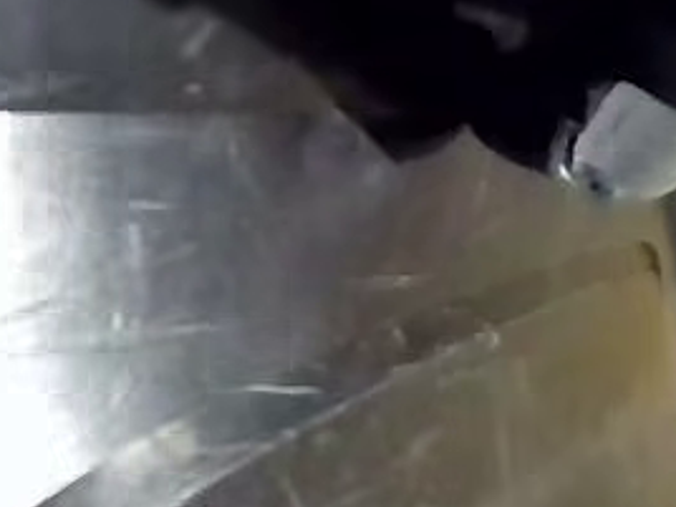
point column 187, row 175 range from camera: 7.2 centimeters
Euclidean point column 296, row 442–point column 276, row 132: 3.2 centimeters
straight-line distance point column 248, row 223 to point column 11, row 79: 2.7 centimeters
measured distance point column 122, row 346 to point column 187, row 175: 1.7 centimeters
point column 296, row 442 camera distance: 8.0 centimeters
point column 11, row 79 depth: 6.0 centimeters
further back: point column 122, row 346 or point column 394, row 185: point column 394, row 185
point column 248, row 223 camera distance: 7.8 centimeters
